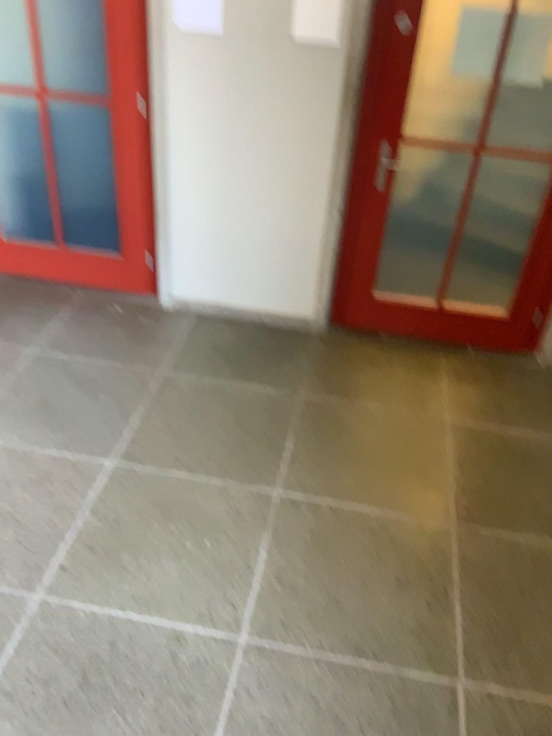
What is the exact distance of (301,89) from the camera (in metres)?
3.13

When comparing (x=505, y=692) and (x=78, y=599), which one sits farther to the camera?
(x=78, y=599)

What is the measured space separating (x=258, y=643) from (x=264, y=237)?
7.02 ft

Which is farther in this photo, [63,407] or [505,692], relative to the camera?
[63,407]

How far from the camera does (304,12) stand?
9.56 feet

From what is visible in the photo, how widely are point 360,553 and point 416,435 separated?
2.54 ft

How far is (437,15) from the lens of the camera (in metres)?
2.93

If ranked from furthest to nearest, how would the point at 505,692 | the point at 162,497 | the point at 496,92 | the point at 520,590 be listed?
the point at 496,92
the point at 162,497
the point at 520,590
the point at 505,692

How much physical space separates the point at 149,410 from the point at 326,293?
1.22 metres

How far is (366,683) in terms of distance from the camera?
84.1 inches

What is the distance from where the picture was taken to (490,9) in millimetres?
2876

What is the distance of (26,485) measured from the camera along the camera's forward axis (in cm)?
270

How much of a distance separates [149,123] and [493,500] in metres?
2.50

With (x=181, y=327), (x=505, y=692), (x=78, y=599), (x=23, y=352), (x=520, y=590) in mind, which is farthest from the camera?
(x=181, y=327)

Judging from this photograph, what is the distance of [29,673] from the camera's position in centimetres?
209

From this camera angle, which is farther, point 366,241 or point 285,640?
point 366,241

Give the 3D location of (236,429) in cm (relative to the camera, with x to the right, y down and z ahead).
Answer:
(-18, 29, 307)

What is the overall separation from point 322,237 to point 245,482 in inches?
56.9

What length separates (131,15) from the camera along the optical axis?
3.12 meters

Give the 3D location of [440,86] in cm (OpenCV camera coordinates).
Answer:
(77, -132, 308)

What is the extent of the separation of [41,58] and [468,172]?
222 cm

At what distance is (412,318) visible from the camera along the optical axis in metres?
3.77

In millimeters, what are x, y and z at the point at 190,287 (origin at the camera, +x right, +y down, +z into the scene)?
(-503, -473, 3861)
